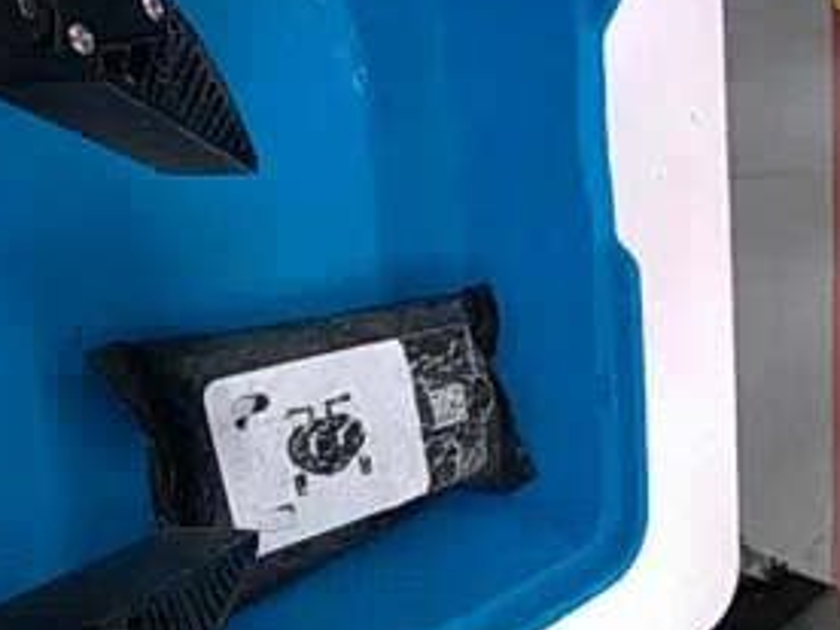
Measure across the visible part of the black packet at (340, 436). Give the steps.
Physical size ≈ 12.4 cm
Edges: (154, 479), (507, 399)
Size in the image = sqrt((507 - 154)^2 + (479 - 399)^2) = 362 px
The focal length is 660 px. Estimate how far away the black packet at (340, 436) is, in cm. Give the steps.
Distance from the camera = focal length * physical size / size in the image = 660 * 12.4 / 362 = 22.6 cm
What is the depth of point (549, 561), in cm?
23.5
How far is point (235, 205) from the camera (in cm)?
22.5
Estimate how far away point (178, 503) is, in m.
0.195
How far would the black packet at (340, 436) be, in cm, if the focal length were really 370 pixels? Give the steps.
Distance from the camera = focal length * physical size / size in the image = 370 * 12.4 / 362 = 12.7 cm
